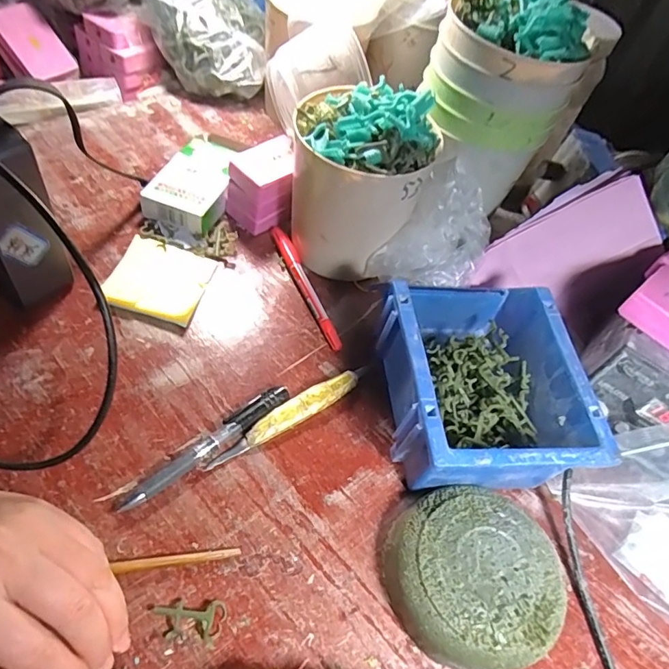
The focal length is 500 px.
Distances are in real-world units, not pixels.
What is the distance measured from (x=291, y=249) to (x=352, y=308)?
0.078 m

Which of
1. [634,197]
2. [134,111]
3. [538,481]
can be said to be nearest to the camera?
[538,481]

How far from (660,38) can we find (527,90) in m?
0.881

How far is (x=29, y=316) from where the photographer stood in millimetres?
371

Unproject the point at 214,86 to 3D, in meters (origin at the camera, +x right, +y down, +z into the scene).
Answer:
(-0.137, -0.277, 0.570)

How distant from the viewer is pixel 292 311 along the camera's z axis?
1.409 feet

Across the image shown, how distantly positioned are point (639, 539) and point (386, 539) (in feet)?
0.591

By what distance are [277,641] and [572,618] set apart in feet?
0.628

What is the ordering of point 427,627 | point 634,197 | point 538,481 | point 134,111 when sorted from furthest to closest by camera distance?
point 134,111 → point 634,197 → point 538,481 → point 427,627

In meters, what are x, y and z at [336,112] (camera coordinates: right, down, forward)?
(0.000, -0.164, 0.382)

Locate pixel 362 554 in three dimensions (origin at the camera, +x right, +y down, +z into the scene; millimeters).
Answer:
(18, 144, 315)

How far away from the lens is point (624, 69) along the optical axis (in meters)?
1.080

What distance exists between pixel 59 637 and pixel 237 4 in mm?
600

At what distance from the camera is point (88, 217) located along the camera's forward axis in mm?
449

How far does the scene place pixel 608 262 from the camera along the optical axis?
0.435 m

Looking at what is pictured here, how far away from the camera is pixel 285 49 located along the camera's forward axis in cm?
45.1

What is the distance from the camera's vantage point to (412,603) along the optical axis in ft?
0.919

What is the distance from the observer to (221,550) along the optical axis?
296 millimetres

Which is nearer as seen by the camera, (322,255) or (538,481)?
(538,481)

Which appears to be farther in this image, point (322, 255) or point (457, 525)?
point (322, 255)

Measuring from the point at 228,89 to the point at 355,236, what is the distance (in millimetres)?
283

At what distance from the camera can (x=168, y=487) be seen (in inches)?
12.46
